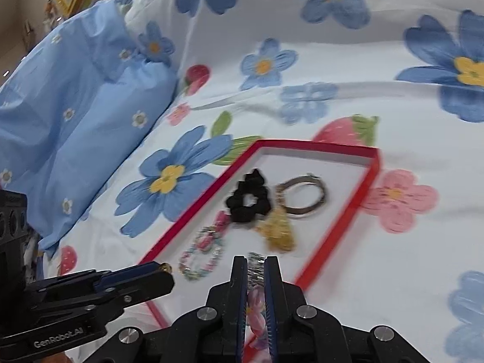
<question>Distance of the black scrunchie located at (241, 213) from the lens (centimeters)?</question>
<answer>31.1 cm.</answer>
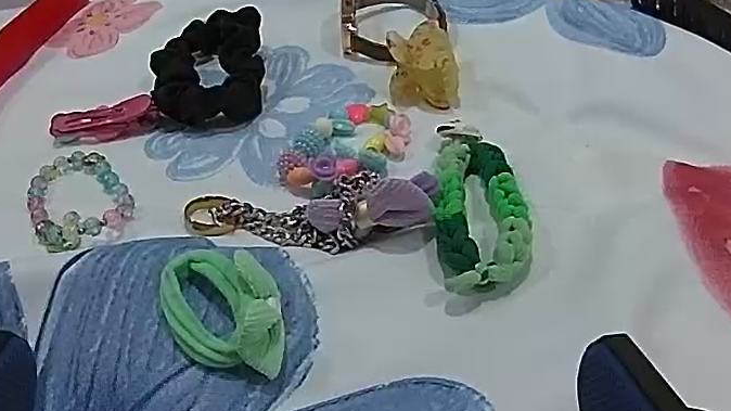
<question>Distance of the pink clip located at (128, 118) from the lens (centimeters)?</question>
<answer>32.6 cm.</answer>
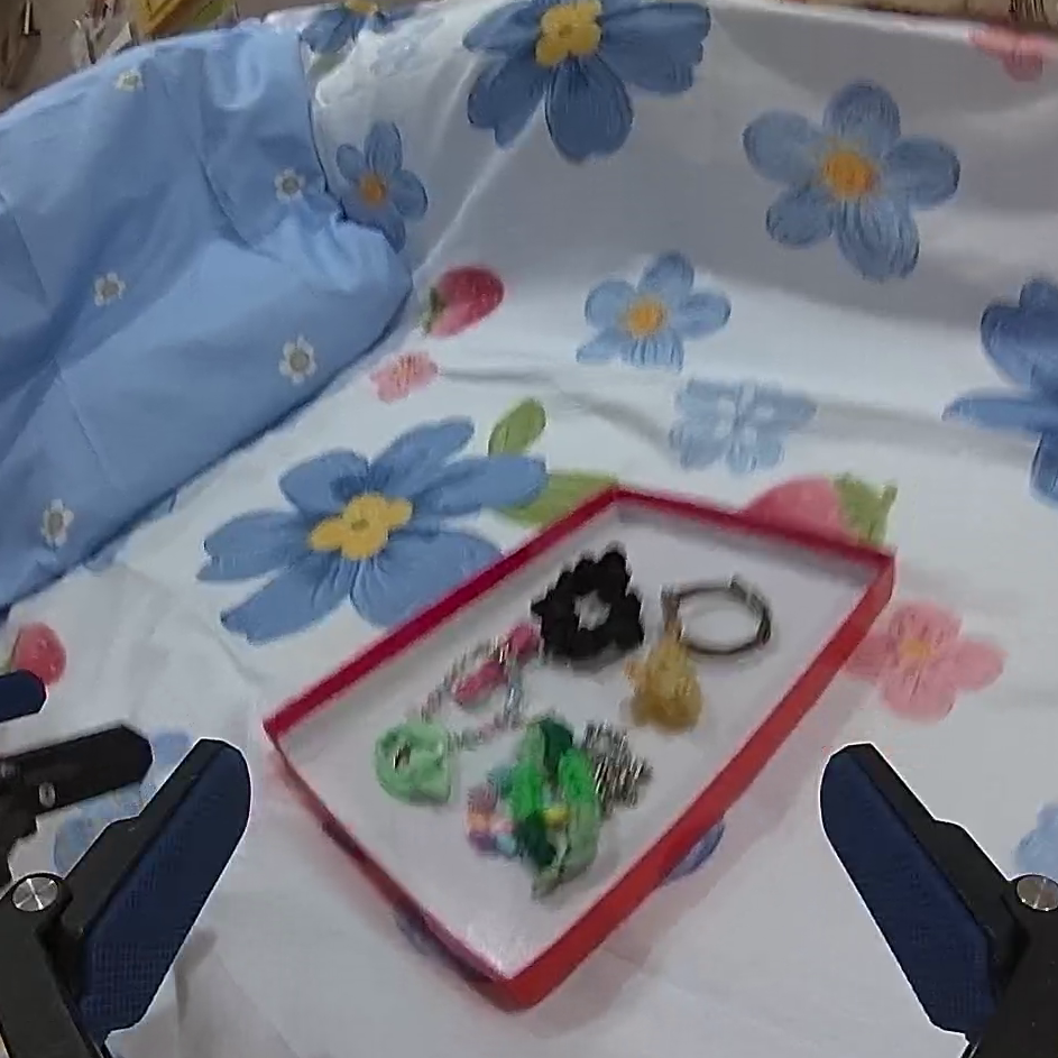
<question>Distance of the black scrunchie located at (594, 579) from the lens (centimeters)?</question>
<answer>40.1 cm.</answer>
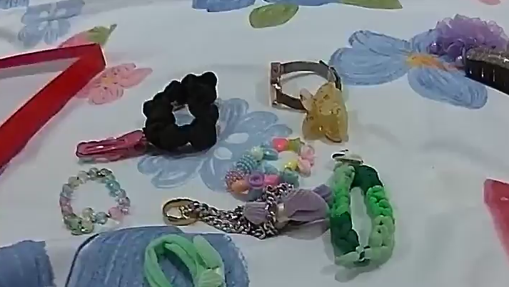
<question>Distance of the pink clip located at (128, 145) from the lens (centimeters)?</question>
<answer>32.1 cm.</answer>
